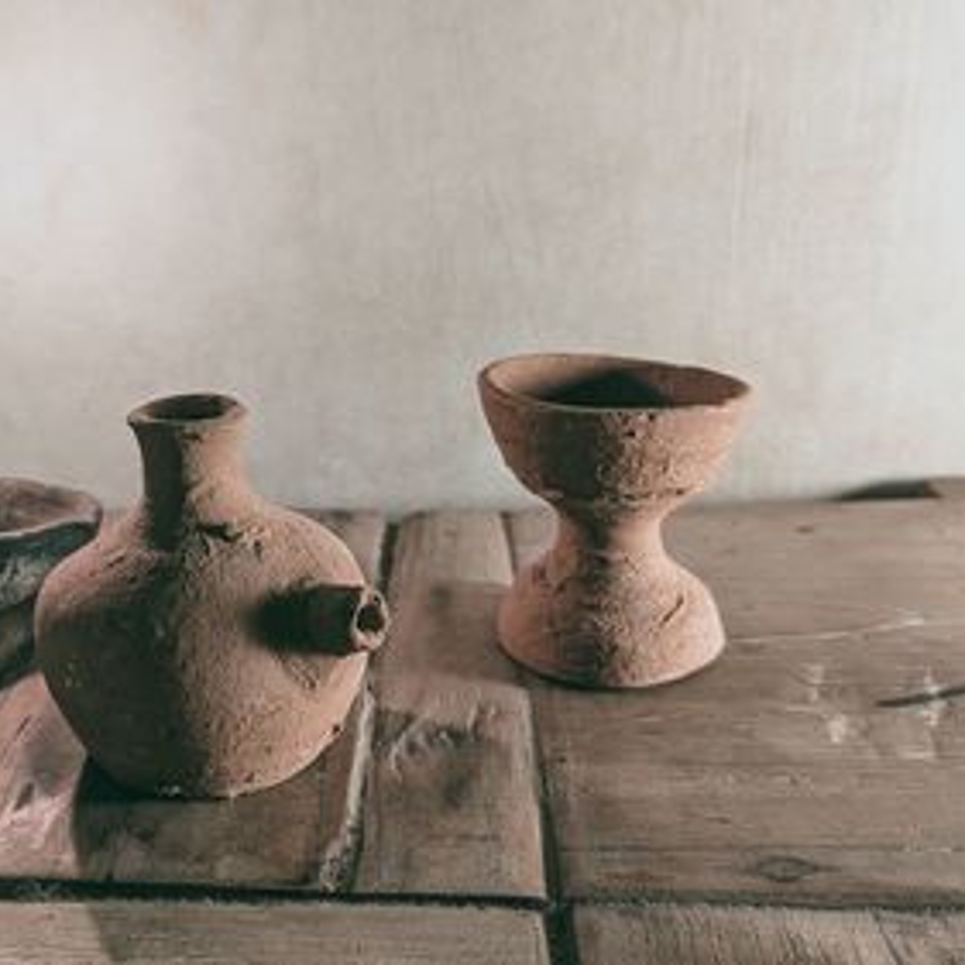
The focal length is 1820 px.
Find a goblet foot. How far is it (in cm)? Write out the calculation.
Location: (609, 626)
Endpoints: (496, 623), (722, 633)
Size in the image = √((722 − 496)² + (633 − 623)²) = 226 px
True size ≈ 8.6 cm
Distance = focal length × true size / size in the image = 1820 × 8.6 / 226 = 69.3 cm
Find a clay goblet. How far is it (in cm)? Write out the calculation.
Location: (609, 509)
Endpoints: (606, 355), (612, 685)
Size in the image = √((612 − 606)² + (685 − 355)²) = 330 px
True size ≈ 12.4 cm
Distance = focal length × true size / size in the image = 1820 × 12.4 / 330 = 68.4 cm
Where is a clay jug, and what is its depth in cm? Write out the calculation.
Location: (204, 619)
Endpoints: (197, 396), (214, 795)
Size in the image = √((214 − 197)² + (795 − 396)²) = 399 px
True size ≈ 13.1 cm
Distance = focal length × true size / size in the image = 1820 × 13.1 / 399 = 59.8 cm
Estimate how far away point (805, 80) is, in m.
0.842
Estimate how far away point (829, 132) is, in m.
0.849
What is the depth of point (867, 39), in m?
0.836
